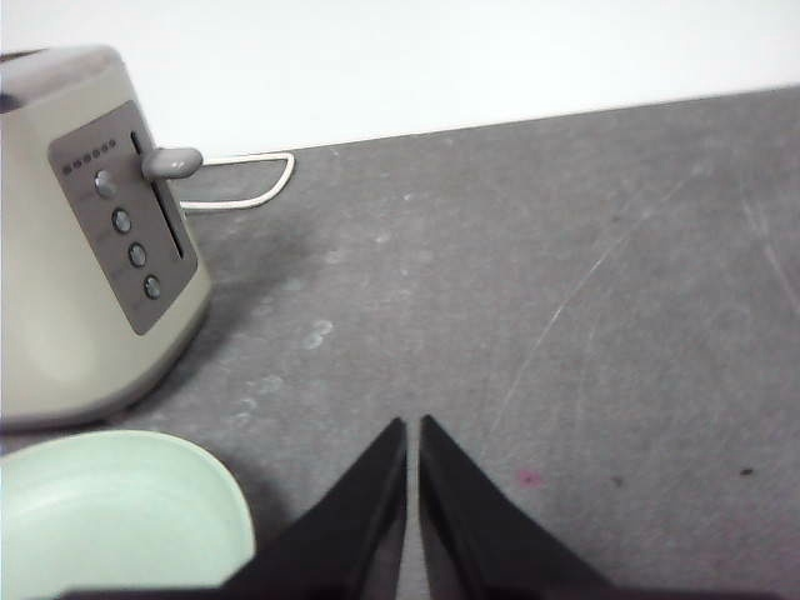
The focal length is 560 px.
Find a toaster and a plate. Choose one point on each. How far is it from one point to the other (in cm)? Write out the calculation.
Toaster: pixel (75, 288), depth ≈ 28.3 cm
Plate: pixel (114, 513), depth ≈ 27.3 cm
Gap across the image ≈ 11.1 cm
Depth gap = 28.3 - 27.3 = 1.0 cm
Distance = √(gap across the image² + depth gap²) = √(11.1² + 1.0²) = 11.1 cm
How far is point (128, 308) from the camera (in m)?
0.31
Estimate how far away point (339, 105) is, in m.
0.70
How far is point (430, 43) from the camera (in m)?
0.65
